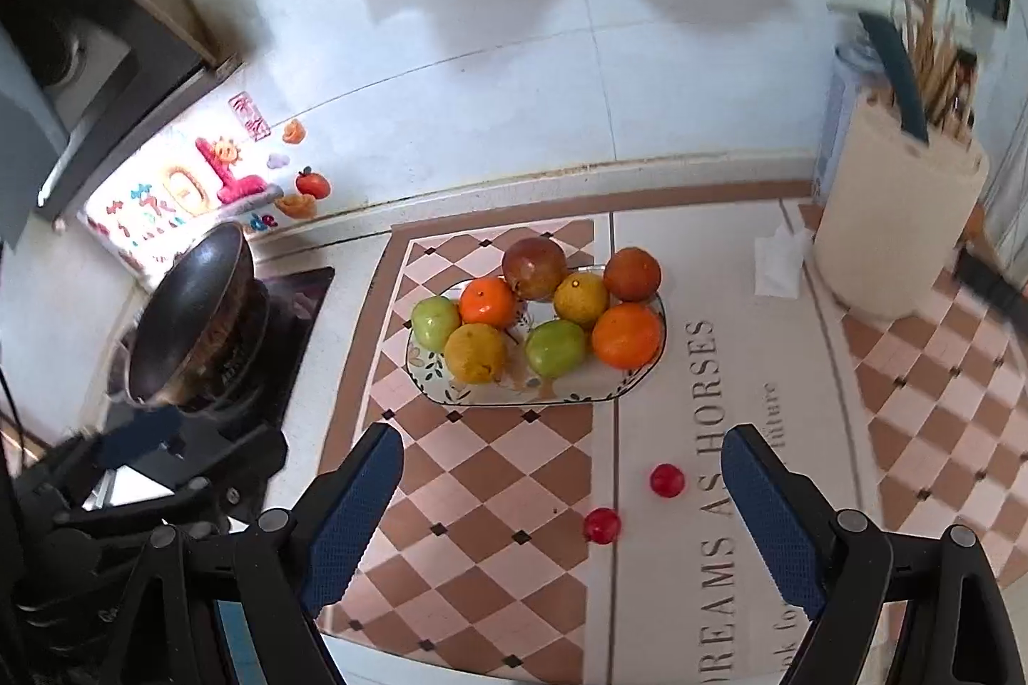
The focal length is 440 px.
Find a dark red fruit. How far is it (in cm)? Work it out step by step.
Location: (534, 268)
Edge pixels: (513, 290), (558, 245)
Apparent size = sqrt((558 - 513)^2 + (290 - 245)^2) = 64 px
True size: about 6.5 cm
Distance from the camera = focal length * true size / apparent size = 440 * 6.5 / 64 = 44.7 cm
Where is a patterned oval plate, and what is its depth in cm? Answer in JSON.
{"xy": [621, 386], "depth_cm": 40.8}
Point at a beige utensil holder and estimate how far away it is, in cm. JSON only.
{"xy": [895, 230], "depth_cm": 31.2}
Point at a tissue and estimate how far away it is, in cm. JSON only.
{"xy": [777, 266], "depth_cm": 44.4}
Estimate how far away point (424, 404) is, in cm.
46.4
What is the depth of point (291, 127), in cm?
49.6
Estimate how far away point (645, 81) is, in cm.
45.6
